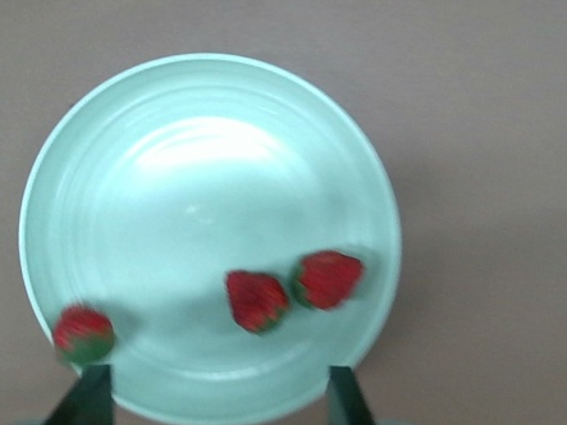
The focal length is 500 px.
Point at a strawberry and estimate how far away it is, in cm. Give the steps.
Pixel: (260, 302)
Edge pixels: (252, 272), (266, 329)
Apparent size = sqrt((266 - 252)**2 + (329 - 272)**2) = 59 px
Real size ~ 3.1 cm
Distance = focal length * real size / apparent size = 500 * 3.1 / 59 = 26.3 cm
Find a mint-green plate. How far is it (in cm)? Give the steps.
Pixel: (200, 167)
Edge pixels: (116, 339), (337, 105)
Apparent size = sqrt((337 - 116)**2 + (339 - 105)**2) = 322 px
Real size ~ 17.5 cm
Distance = focal length * real size / apparent size = 500 * 17.5 / 322 = 27.2 cm
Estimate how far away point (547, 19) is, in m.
0.268
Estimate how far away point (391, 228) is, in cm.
25.8
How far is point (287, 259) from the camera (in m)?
0.276
